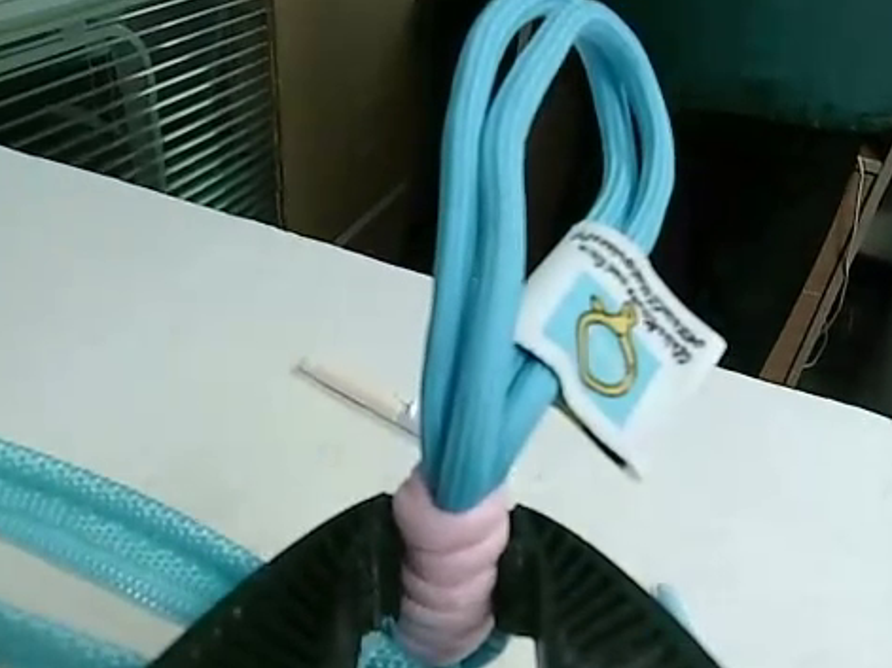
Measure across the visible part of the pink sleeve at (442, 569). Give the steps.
Actual size ≈ 1.5 cm
Edge pixels: (401, 562), (496, 578)
Apparent size = √((496 - 401)² + (578 - 562)²) = 96 px
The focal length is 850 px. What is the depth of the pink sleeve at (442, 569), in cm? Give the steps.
Depth = focal length × actual size / apparent size = 850 × 1.5 / 96 = 13.3 cm
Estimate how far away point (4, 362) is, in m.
0.400
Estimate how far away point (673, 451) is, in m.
0.414
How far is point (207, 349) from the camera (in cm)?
42.4
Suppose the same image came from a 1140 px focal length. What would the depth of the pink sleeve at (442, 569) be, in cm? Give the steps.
Depth = focal length × actual size / apparent size = 1140 × 1.5 / 96 = 17.8 cm
